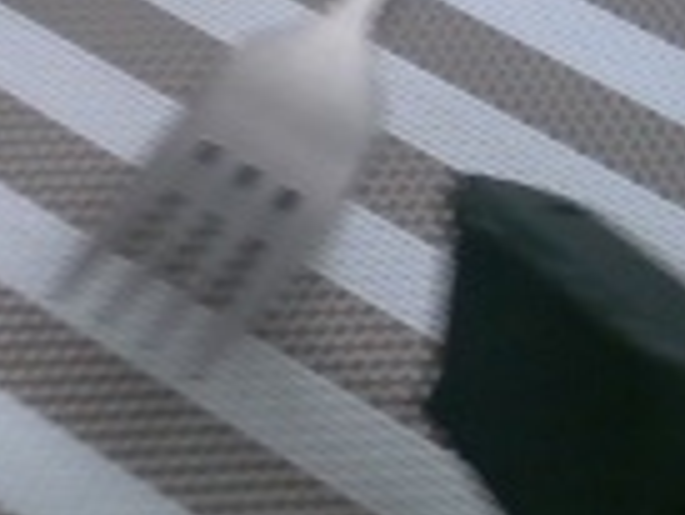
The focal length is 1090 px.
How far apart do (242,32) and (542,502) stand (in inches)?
3.33

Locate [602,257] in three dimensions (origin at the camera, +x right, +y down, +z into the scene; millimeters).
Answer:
(19, 0, 90)

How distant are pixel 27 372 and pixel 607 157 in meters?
0.083

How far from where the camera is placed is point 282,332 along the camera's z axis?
0.458 feet

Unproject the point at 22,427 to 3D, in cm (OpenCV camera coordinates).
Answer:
(-3.8, 2.1, 12.8)

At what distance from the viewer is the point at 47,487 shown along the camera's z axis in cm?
12.7

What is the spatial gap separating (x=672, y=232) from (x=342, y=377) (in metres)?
0.049

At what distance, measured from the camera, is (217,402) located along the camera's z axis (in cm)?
13.5

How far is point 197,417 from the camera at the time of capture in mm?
134

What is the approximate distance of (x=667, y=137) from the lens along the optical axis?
0.530 feet

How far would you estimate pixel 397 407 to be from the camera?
0.140m

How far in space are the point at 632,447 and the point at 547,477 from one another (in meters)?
0.012

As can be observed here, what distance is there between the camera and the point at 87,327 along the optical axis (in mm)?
134

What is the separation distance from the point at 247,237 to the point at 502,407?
5.6cm

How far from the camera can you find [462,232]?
9.6cm

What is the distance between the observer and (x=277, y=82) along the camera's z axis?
0.151 metres

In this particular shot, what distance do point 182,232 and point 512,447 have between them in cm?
6.1

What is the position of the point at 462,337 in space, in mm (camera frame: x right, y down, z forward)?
(9, 7, 98)
